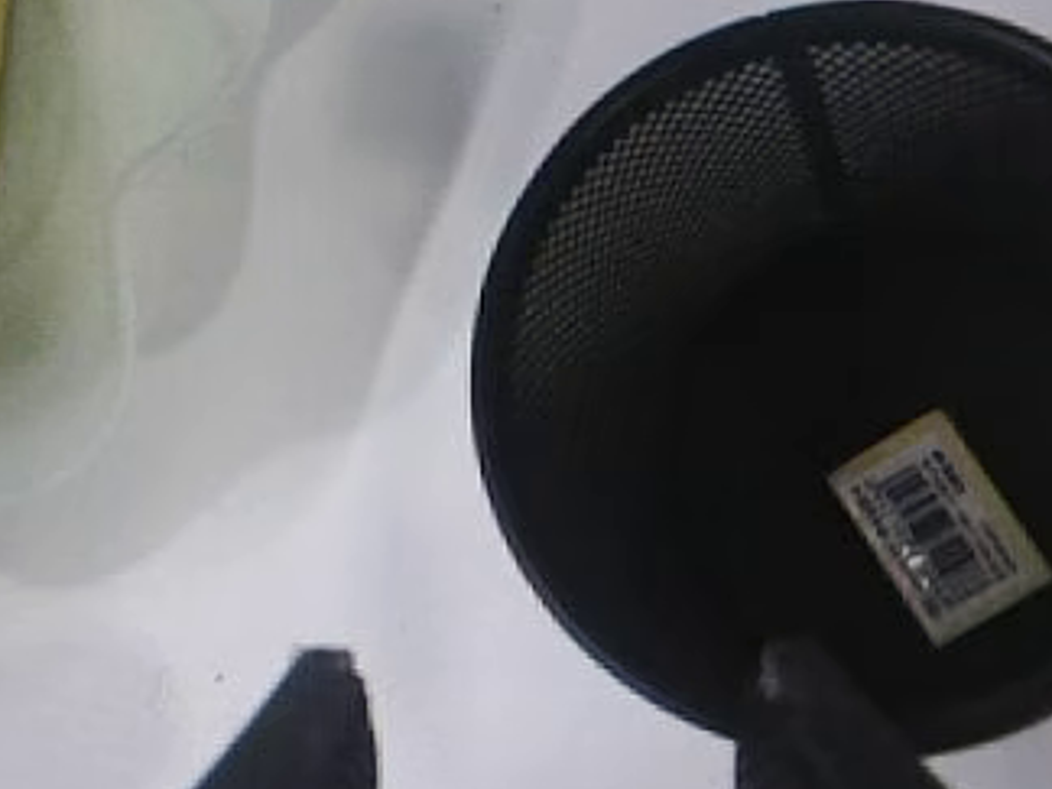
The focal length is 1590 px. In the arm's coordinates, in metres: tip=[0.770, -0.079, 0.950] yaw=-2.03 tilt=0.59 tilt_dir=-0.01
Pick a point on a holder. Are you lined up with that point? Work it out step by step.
Holder: at (651, 225)
Going straight down, the gripper lands at: (679, 637)
Gap right in the image ≈ -0.009 m
Gap up in the image ≈ 0.052 m
Image right, in the arm's axes = (cos(yaw), sin(yaw)) = (cos(-2.03), sin(-2.03)) = (-0.443, -0.896)
Image up, in the arm's axes = (-sin(yaw), cos(yaw)) = (0.896, -0.443)
Move = gap right × image right + gap up × image up = -0.009 × (-0.443, -0.896) + 0.052 × (0.896, -0.443) = (0.051, -0.015) m
Target = tip + move = (0.770, -0.079) + (0.051, -0.015) = (0.821, -0.094) m
Distance to move = √(0.051² + (-0.015)²) = 0.053 m
Lined up (within 0.02 m)? 0.053 ≥ 0.02, so no
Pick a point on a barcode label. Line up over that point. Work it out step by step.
Barcode label: at (939, 527)
Going straight down, the gripper lands at: (679, 637)
Gap right in the image ≈ 0.026 m
Gap up in the image ≈ 0.012 m
Image right, in the arm's axes = (cos(yaw), sin(yaw)) = (cos(-2.03), sin(-2.03)) = (-0.443, -0.896)
Image up, in the arm's axes = (-sin(yaw), cos(yaw)) = (0.896, -0.443)
Move = gap right × image right + gap up × image up = 0.026 × (-0.443, -0.896) + 0.012 × (0.896, -0.443) = (-0.001, -0.029) m
Target = tip + move = (0.770, -0.079) + (-0.001, -0.029) = (0.769, -0.108) m
Distance to move = √((-0.001)² + (-0.029)²) = 0.029 m
Already lined up (within 0.02 m)? 0.029 ≥ 0.02, so no
